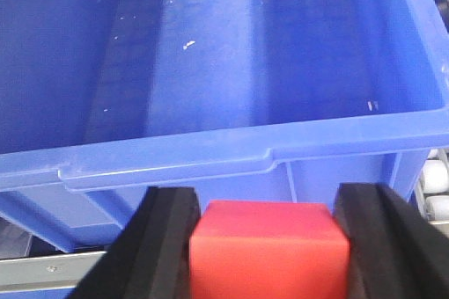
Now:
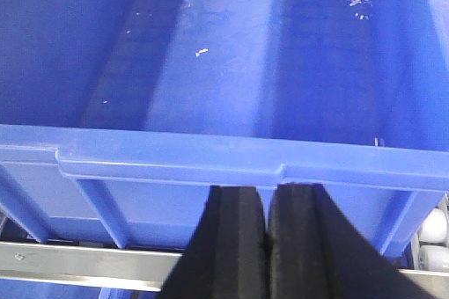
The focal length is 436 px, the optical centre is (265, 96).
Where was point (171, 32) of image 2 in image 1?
[157, 31]
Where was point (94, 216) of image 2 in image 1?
[109, 221]
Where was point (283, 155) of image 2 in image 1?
[268, 139]
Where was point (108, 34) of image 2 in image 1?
[97, 44]
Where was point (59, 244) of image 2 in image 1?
[85, 251]
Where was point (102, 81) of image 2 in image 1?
[99, 90]
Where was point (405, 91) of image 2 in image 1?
[387, 53]
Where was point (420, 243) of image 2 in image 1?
[425, 195]
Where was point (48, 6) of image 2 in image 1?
[32, 29]
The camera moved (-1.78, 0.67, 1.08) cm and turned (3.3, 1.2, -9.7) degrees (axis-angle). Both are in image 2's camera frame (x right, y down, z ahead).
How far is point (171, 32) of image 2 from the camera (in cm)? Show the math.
Same point in image 1: (157, 31)
Lens distortion: small
Corrected for the turn = (157, 31) rotated by (-3.3, -1.2, 9.7) degrees = (159, 38)
Parallax in x = 159 - 171 = -12 px
Pixels from centre = 159 - 265 = -106 px
Depth = (focal length * move right - pixels from centre * move ahead) / parallax = (436 * (-1.78) - (-106) * 1.08) / (-12) = (-776.08 - (-114.48)) / (-12) = -661.6 / (-12) = 55.1 cm
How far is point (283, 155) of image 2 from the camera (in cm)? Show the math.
Same point in image 1: (268, 139)
Lens distortion: small
Corrected for the turn = (268, 139) rotated by (-3.3, -1.2, 9.7) degrees = (249, 164)
Parallax in x = 249 - 283 = -34 px
Pixels from centre = 249 - 265 = -16 px
Depth = (focal length * move right - pixels from centre * move ahead) / parallax = (436 * (-1.78) - (-16) * 1.08) / (-34) = (-776.08 - (-17.28)) / (-34) = -758.8 / (-34) = 22.3 cm
